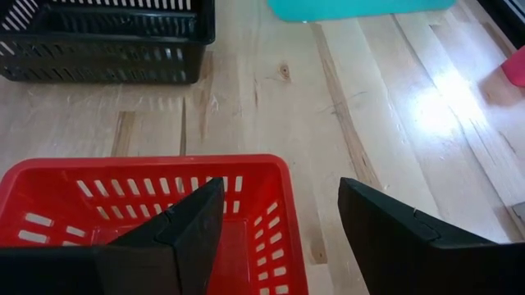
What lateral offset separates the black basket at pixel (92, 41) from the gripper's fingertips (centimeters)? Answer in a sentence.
The lateral move that lines the hand up with the black basket at pixel (92, 41) is 10.8 centimeters to the left.
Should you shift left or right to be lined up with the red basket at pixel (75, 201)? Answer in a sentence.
To reach the red basket at pixel (75, 201), the hand has to go left.
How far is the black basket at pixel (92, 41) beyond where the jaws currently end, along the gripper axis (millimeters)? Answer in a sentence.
The forward offset of the black basket at pixel (92, 41) from the gripper's fingertips along the gripper's axis is 69 millimeters.
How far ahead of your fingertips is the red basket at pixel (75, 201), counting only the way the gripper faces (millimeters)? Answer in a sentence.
The fingertips would come level with the red basket at pixel (75, 201) after a forward move of 12 millimeters.
